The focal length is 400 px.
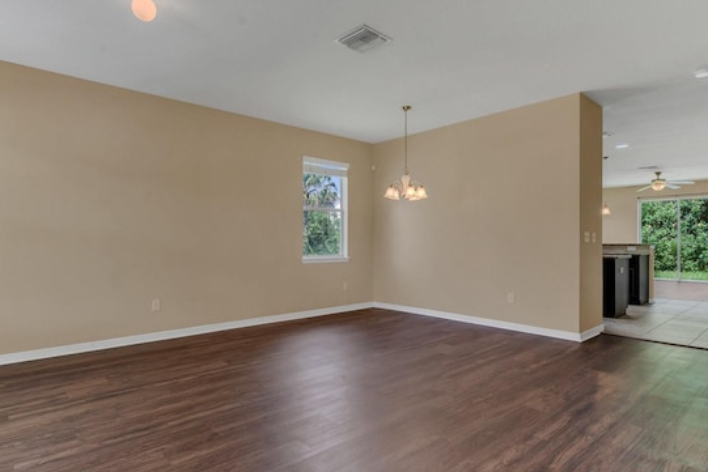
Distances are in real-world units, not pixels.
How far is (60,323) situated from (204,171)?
227 centimetres

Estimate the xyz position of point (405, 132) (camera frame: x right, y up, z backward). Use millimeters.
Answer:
(777, 1606, -6231)

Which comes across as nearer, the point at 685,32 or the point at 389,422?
the point at 389,422

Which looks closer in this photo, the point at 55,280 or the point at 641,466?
the point at 641,466

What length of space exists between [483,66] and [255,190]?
315 cm

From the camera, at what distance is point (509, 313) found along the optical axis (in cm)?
523

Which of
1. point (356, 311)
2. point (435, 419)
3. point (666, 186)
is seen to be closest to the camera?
point (435, 419)

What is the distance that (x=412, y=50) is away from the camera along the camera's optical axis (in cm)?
350

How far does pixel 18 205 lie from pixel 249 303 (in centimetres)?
273

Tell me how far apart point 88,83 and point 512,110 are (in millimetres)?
4931

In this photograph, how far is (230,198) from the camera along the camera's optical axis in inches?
202

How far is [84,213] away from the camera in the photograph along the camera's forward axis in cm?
400

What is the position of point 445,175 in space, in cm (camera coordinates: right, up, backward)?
(133, 88, -591)

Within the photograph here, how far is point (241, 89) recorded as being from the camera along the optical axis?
434cm

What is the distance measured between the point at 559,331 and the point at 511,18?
3.48 m

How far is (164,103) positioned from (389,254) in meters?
4.01

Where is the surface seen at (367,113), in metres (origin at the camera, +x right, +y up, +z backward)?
(0.16, 1.61, -5.24)

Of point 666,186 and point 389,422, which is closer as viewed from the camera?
point 389,422

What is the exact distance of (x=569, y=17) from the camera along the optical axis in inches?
119

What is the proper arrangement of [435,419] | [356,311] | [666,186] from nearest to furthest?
[435,419] < [356,311] < [666,186]

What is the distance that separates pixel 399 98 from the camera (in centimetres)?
471

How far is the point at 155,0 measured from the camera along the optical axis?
2677mm

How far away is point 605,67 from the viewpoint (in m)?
3.91
